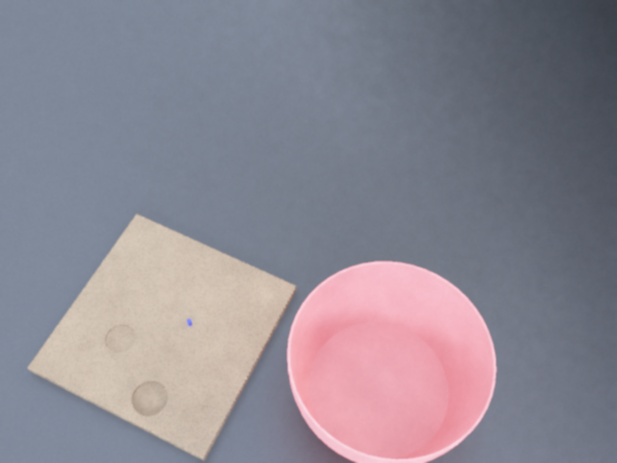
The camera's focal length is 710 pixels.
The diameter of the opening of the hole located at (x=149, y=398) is 3.4 cm.
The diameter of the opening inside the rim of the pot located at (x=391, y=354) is 17.4 cm.
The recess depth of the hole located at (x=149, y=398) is 0.6 cm.
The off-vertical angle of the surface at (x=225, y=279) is 90°.
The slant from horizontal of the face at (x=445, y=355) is 68°.
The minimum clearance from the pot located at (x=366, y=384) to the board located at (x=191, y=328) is 4.3 cm.
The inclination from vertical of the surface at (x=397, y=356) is 90°.
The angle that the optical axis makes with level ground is 60°.
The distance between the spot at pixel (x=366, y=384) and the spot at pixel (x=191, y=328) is 18.1 cm.
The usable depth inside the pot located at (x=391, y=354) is 9.3 cm.
